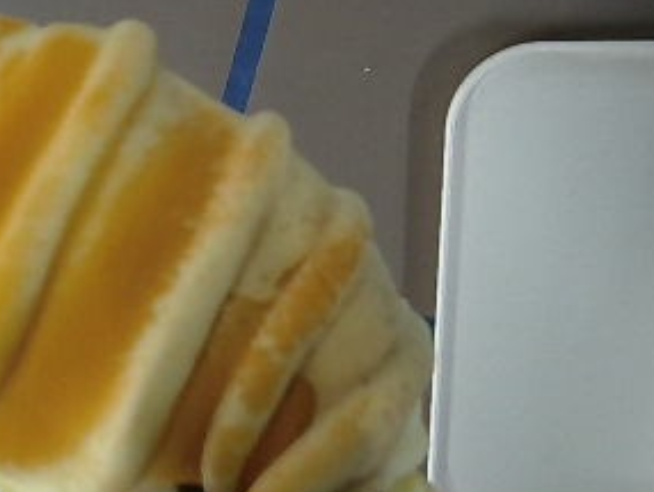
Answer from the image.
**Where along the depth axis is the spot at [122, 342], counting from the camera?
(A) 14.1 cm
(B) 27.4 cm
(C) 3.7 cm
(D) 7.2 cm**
A

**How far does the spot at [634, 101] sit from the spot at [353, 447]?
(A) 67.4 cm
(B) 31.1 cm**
B

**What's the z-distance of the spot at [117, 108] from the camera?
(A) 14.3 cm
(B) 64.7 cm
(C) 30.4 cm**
A

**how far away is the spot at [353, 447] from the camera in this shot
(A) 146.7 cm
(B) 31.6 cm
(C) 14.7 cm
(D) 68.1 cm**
C

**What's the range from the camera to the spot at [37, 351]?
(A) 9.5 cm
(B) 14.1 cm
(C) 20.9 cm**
B

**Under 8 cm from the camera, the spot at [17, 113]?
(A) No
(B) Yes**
A

